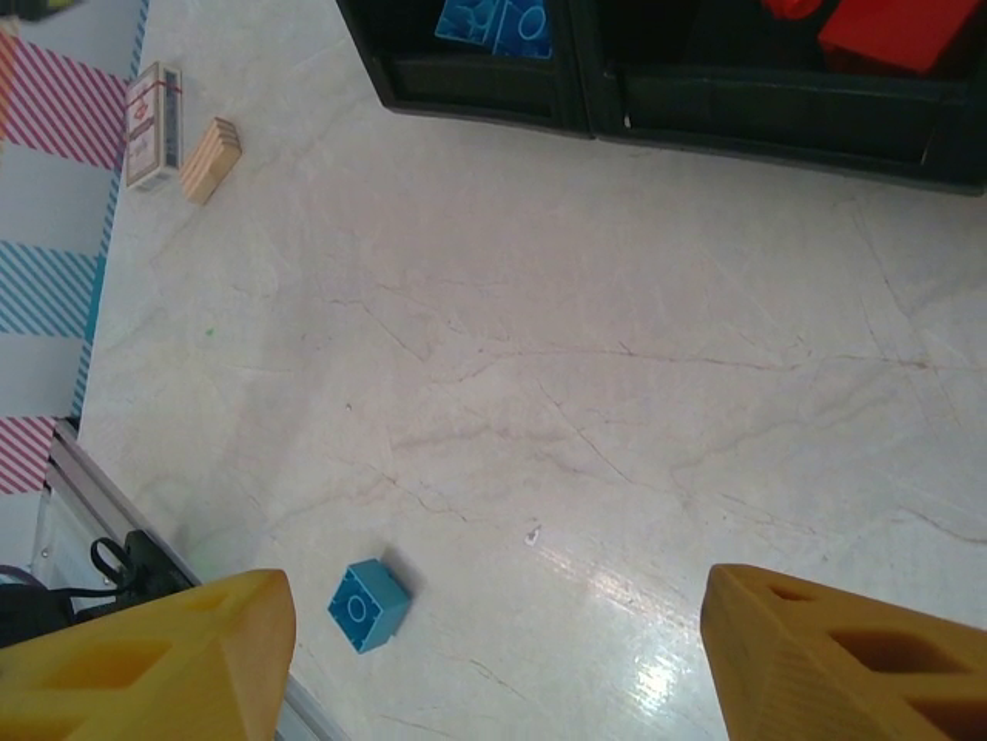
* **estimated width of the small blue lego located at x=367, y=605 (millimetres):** 37
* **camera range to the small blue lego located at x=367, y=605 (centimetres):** 30.2
